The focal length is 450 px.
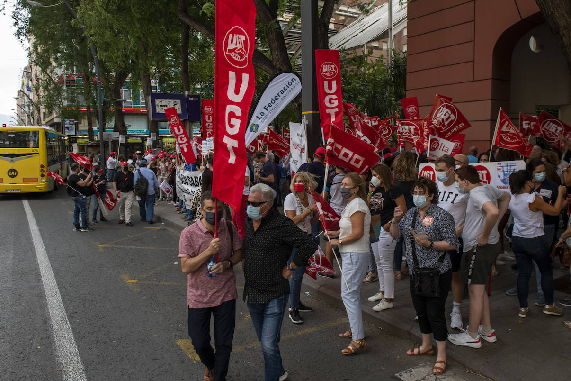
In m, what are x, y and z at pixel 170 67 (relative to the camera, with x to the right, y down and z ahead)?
(-6.50, -6.95, 24.90)

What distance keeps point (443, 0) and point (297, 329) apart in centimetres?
998

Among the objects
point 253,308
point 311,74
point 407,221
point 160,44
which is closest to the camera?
point 253,308

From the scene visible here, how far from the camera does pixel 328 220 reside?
18.0 feet

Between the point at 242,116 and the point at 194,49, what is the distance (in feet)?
64.6

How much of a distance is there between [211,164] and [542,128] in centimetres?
698

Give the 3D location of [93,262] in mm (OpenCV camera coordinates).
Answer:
(-3619, 1360, 8294)

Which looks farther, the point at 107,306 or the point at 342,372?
the point at 107,306

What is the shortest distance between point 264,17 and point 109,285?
7789mm

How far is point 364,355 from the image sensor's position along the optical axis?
15.2ft

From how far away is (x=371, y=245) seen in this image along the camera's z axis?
5.96 m

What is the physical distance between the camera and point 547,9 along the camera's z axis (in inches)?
227

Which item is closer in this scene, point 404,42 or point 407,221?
point 407,221

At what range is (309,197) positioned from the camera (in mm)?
5499

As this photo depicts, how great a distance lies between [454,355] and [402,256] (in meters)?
2.52

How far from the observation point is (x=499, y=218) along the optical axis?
449 centimetres

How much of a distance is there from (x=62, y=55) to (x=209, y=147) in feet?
73.7

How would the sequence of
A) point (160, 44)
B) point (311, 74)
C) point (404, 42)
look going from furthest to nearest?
point (404, 42) → point (160, 44) → point (311, 74)

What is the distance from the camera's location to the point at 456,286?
500cm

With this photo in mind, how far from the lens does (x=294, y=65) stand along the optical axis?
85.3 ft

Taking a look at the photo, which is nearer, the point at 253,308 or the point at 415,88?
the point at 253,308

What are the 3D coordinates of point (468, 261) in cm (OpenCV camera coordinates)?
(190, 74, 470)

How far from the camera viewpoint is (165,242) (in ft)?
32.9
